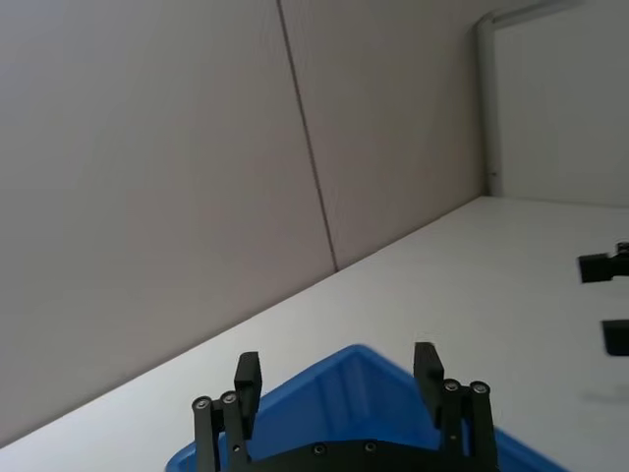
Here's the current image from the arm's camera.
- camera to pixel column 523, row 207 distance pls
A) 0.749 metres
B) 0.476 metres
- A
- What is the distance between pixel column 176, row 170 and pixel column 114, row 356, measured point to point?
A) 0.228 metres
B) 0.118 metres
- A
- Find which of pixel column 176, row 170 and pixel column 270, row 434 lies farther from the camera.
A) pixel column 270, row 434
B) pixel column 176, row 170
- B
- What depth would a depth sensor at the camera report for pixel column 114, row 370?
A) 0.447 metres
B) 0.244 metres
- A
